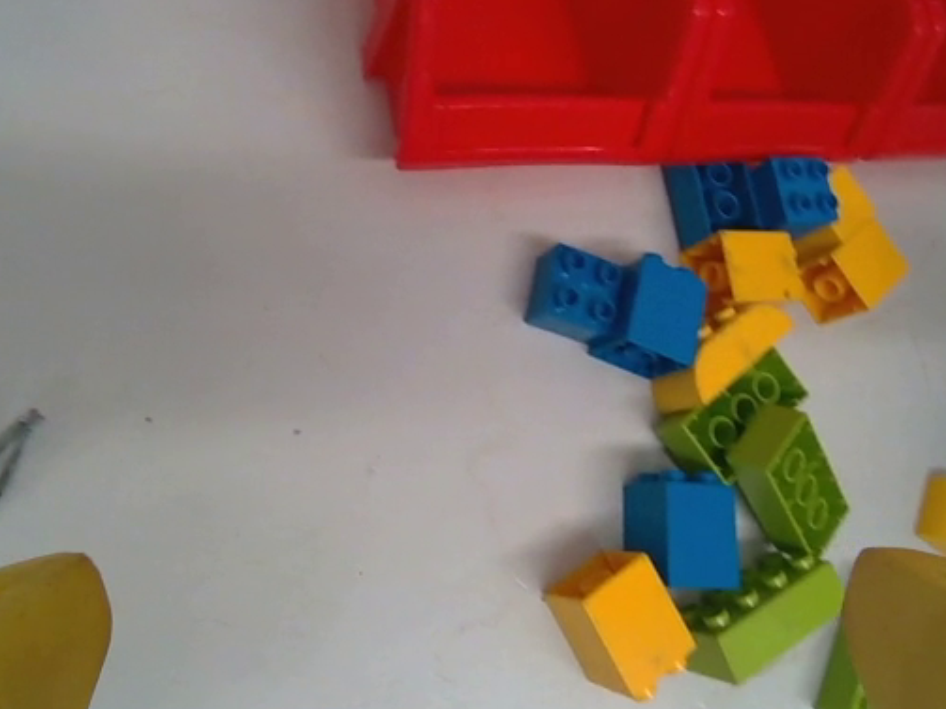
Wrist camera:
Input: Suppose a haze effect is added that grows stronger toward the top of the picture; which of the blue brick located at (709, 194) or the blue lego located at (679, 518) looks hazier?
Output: the blue brick
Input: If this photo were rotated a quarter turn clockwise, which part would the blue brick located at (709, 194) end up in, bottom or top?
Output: bottom
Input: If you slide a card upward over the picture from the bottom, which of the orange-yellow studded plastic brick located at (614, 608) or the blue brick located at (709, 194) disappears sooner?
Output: the orange-yellow studded plastic brick
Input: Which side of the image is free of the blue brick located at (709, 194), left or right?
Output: left
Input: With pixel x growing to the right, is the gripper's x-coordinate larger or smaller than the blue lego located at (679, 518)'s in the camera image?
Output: smaller
